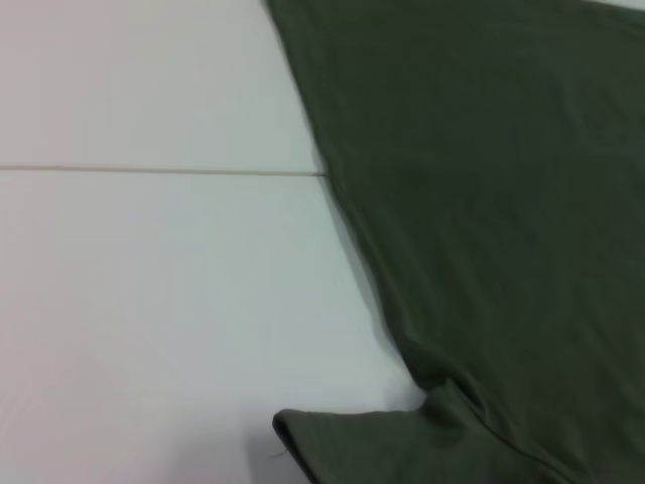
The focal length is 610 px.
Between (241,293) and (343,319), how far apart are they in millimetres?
53

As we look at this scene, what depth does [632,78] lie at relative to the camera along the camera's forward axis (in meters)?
0.570

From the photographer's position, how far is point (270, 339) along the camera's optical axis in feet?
0.955

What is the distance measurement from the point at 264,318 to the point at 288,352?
0.84 inches

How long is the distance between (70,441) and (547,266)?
0.276 metres

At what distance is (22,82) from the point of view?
36.2 centimetres

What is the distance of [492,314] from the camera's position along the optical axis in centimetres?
33.2

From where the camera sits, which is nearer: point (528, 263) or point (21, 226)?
point (21, 226)

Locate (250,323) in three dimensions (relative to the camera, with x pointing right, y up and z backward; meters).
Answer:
(-0.031, -0.037, -0.294)

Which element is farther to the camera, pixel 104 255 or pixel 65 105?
pixel 65 105

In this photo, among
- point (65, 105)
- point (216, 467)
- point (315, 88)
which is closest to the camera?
point (216, 467)

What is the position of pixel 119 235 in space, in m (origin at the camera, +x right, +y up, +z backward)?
(-0.098, 0.005, -0.308)

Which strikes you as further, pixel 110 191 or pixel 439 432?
pixel 110 191

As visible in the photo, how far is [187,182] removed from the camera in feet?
1.129

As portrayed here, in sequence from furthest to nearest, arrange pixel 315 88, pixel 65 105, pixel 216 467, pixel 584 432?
1. pixel 315 88
2. pixel 65 105
3. pixel 584 432
4. pixel 216 467

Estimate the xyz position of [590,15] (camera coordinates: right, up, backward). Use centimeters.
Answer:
(28.3, 23.8, -63.9)

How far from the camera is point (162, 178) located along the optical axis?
341mm

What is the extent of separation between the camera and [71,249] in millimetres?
295

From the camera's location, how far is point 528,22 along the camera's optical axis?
0.591m

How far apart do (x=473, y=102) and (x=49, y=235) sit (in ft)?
1.049

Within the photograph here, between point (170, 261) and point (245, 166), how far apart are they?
0.085 metres

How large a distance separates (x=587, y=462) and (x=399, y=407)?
0.087 metres

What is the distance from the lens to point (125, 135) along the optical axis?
35.5 centimetres
